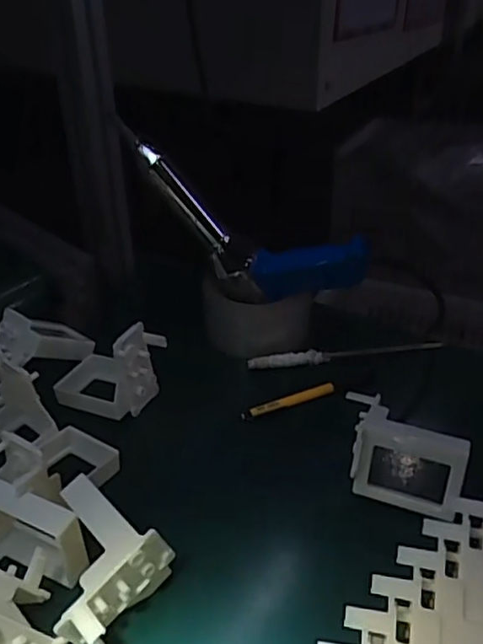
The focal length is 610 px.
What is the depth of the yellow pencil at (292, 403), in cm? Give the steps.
Edges: (241, 417), (334, 386)
Physical size parallel to the image plane ≈ 8.7 cm
Apparent size = √((334 - 241)² + (417 - 386)²) = 98 px
Distance from the camera = focal length × physical size / apparent size = 610 × 8.7 / 98 = 54.2 cm
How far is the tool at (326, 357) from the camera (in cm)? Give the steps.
Edges: (247, 363), (442, 343)
Physical size parallel to the image plane ≈ 19.0 cm
Apparent size = √((442 - 247)² + (363 - 343)²) = 196 px
Distance from the camera = focal length × physical size / apparent size = 610 × 19.0 / 196 = 59.1 cm
